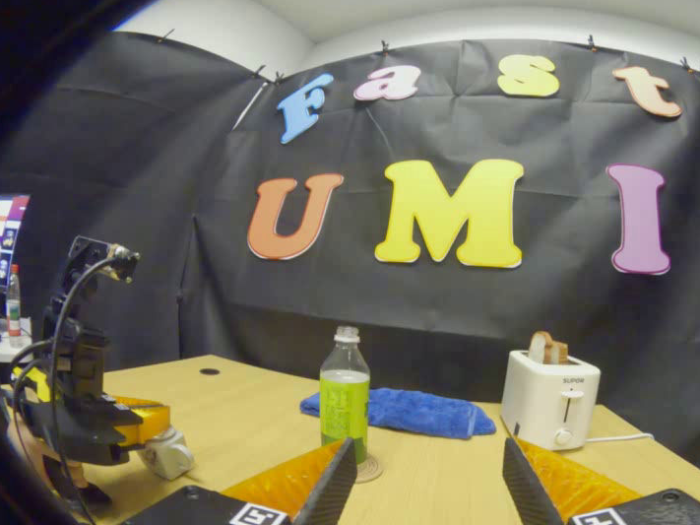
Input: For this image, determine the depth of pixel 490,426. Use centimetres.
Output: 43.4 cm
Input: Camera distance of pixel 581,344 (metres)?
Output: 0.501 m
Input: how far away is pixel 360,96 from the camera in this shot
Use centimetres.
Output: 101.9 cm
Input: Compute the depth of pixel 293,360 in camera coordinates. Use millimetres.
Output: 828 mm
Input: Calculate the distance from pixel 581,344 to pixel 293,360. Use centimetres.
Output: 72.8 cm
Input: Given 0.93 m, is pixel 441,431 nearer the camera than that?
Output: yes
